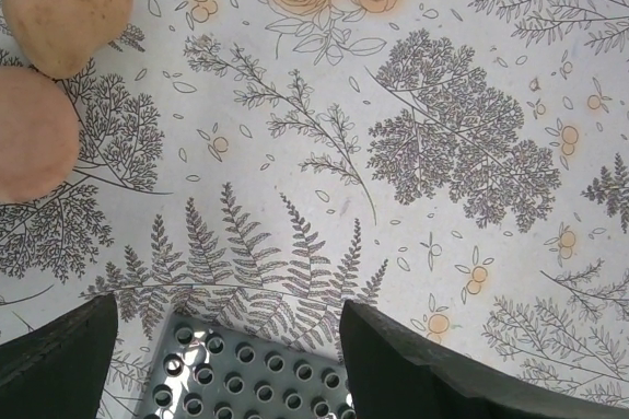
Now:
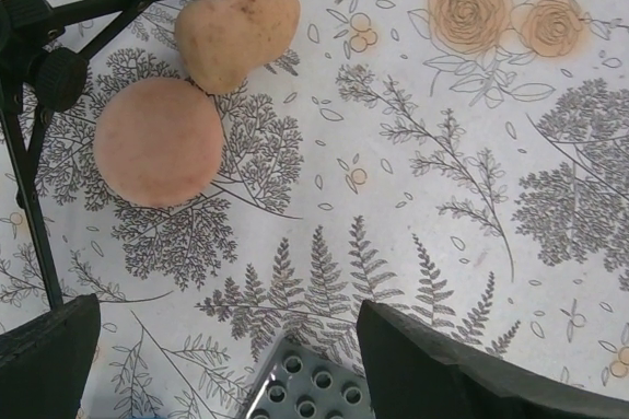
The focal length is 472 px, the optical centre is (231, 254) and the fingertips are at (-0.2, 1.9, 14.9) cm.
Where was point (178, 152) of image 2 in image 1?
[32, 143]
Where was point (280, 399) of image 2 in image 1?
[178, 372]
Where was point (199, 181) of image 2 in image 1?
[60, 169]
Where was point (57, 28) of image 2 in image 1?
out of view
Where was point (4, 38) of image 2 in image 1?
out of view
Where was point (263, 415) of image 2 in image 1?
[164, 390]
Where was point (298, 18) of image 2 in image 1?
out of view
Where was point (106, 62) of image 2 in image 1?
out of view
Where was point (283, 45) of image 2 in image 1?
[122, 21]
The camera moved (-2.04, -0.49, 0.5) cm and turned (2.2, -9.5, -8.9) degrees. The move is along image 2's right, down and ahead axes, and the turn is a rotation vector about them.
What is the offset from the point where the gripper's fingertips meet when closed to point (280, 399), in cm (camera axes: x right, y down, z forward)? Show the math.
In image 1: (178, 372)
Lens distortion: small
With the camera's turn undone = (178, 372) rotated by (-2.2, 9.5, 8.9) degrees = (237, 387)
Disparity in x = 237 − 280 = -43 px
Pixels from centre = 237 − 231 = 6 px
Depth = (focal length × move right − pixels from centre × move ahead) ÷ disparity = (472 × (-2.04) − 6 × 0.5) ÷ (-43) = (-962.88 − 3) ÷ (-43) = -965.88 ÷ (-43) = 22.5 cm
Right of the camera = (x − centre x) × depth ÷ focal length = (280 − 231) × 22.5 ÷ 472 = 2.3 cm
Down from the camera = (y − centre y) × depth ÷ focal length = (399 − 254) × 22.5 ÷ 472 = 6.9 cm
Offset = (right, down, depth) − fingertips = (2.3, 6.9, 22.5) − (-0.2, 1.9, 14.9) = (2.5, 5.0, 7.6) cm
Is that point where the fingertips would close? no
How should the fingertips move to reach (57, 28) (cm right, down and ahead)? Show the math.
In image 1: out of view, so can't triangulate
Depth ≈ 16.6 cm
Right of the camera = (x − centre x) × depth ÷ focal length = (57 − 231) × 16.6 ÷ 472 = -6.1 cm
Down from the camera = (y − centre y) × depth ÷ focal length = (28 − 254) × 16.6 ÷ 472 = -7.9 cm
Offset = (right, down, depth) − fingertips = (-6.1, -7.9, 16.6) − (-0.2, 1.9, 14.9) = (-5.9, -9.8, 1.7) cm
Is that point where the fingertips would close? no
